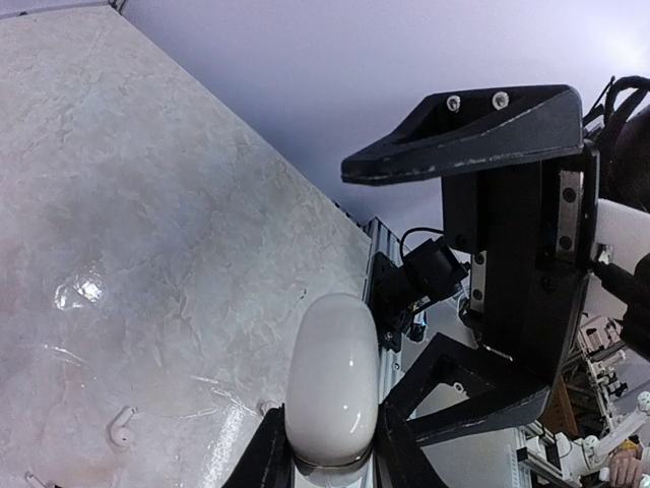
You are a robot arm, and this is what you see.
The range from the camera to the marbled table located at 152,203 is 35.7 cm.
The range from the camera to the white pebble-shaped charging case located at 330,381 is 7.4 cm.
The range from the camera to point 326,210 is 62.3 cm.
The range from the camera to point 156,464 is 21.4 cm.
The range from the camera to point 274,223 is 49.6 cm.
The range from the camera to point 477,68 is 54.2 cm.
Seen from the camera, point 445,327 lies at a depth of 69.0 cm.
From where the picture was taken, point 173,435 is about 23.8 cm away.
